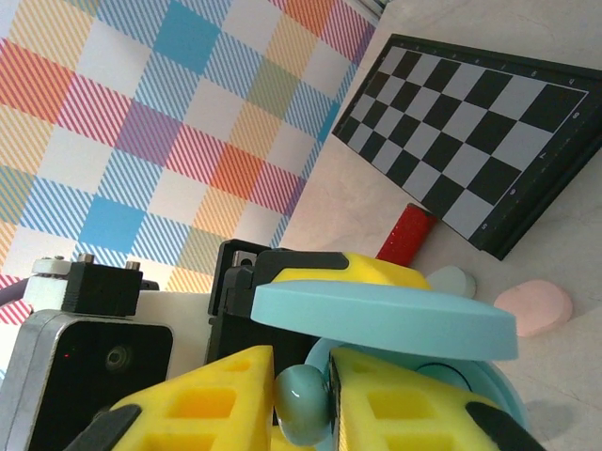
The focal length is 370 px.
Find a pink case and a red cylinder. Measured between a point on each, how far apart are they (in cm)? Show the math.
Pink case: pixel (533, 307), depth ≈ 31.1 cm
Red cylinder: pixel (403, 236), depth ≈ 44.3 cm
Gap across the image ≈ 9.3 cm
Depth gap = 44.3 - 31.1 = 13.2 cm
Distance = √(gap across the image² + depth gap²) = √(9.3² + 13.2²) = 16.1 cm
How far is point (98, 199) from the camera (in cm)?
63.2
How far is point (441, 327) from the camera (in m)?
0.064
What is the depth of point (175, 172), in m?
0.676
